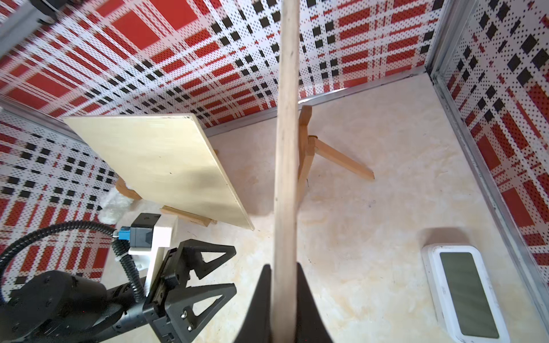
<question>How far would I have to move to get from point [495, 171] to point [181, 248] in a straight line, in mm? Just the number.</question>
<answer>608</answer>
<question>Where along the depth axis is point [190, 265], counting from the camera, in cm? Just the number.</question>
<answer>31.6</answer>
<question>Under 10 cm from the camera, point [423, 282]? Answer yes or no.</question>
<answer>No.</answer>
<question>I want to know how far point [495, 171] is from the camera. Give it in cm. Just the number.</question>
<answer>38.9</answer>
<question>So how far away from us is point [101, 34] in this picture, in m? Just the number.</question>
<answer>0.445</answer>
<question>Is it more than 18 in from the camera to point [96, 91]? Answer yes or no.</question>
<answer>Yes.</answer>
